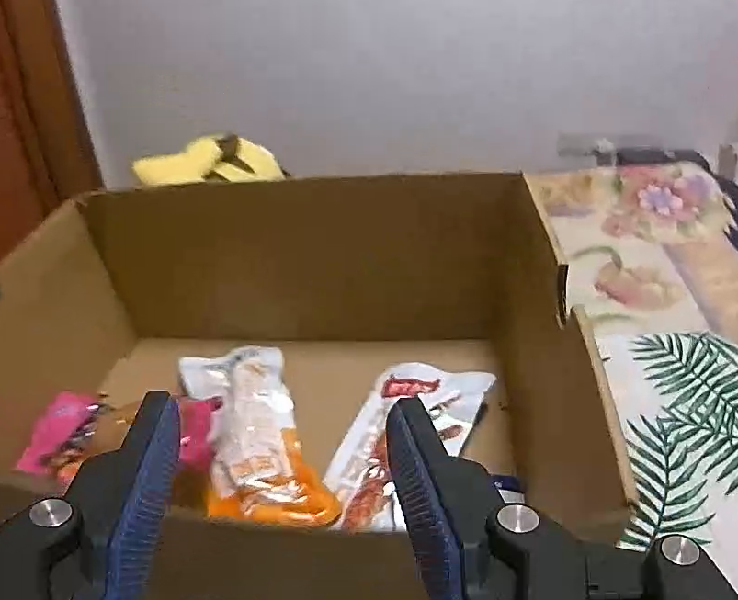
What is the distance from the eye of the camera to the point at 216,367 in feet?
1.231

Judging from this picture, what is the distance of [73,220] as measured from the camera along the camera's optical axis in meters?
0.355

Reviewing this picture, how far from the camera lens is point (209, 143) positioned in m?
1.013

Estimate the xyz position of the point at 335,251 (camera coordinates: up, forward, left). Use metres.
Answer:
(0.032, 0.365, 0.021)

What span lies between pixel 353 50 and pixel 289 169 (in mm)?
529

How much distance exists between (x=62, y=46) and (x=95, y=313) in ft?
6.109

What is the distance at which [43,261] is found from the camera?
0.320 metres

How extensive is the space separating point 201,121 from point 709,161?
194.8 centimetres

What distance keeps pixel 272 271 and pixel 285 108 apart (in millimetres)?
1736

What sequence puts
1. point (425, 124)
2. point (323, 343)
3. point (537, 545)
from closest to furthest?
1. point (537, 545)
2. point (323, 343)
3. point (425, 124)

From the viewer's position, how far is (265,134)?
2.029 metres

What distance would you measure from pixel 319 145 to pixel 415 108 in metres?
0.387

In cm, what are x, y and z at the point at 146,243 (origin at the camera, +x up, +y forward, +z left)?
(3.9, 37.4, 15.6)

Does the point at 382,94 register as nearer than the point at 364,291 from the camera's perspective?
No

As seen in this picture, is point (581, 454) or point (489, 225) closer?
point (581, 454)

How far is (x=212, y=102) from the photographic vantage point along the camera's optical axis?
1.964m

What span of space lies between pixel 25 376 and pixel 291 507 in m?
0.179

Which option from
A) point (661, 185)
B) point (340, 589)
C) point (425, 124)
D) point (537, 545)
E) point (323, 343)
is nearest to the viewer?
point (537, 545)

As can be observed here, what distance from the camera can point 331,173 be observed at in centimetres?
209.5

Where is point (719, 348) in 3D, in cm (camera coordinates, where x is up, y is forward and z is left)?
(-3.9, 35.8, -26.0)

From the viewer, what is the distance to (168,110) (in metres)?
1.995

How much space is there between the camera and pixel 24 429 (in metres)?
0.288

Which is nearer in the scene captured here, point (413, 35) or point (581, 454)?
point (581, 454)
